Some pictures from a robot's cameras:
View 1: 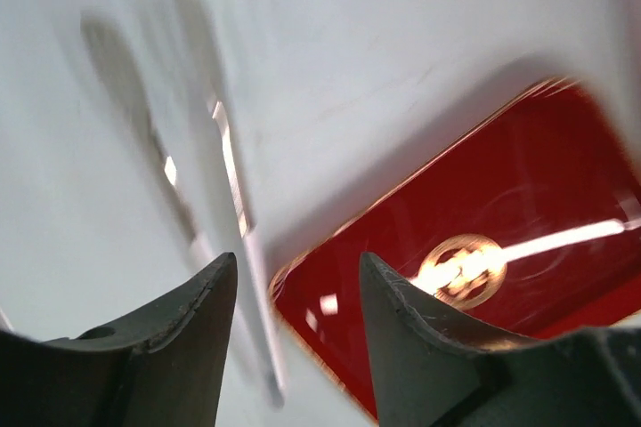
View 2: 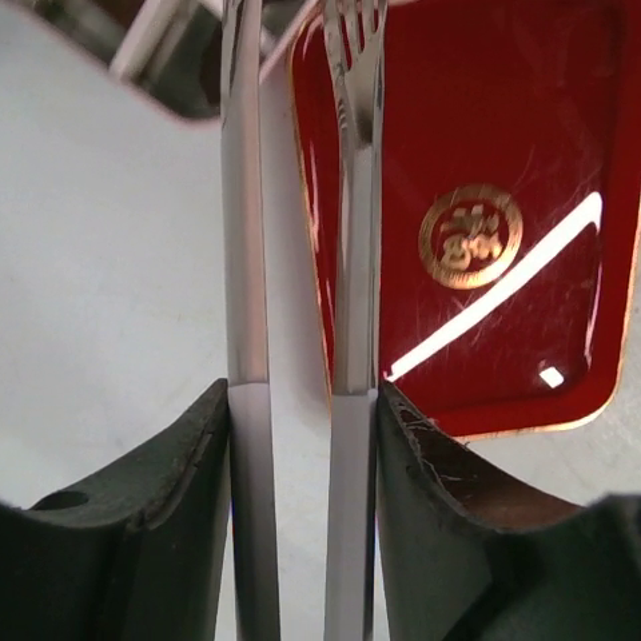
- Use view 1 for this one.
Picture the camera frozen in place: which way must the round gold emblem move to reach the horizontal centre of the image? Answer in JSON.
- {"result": "left"}
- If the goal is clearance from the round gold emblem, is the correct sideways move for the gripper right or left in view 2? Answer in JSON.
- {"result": "left"}
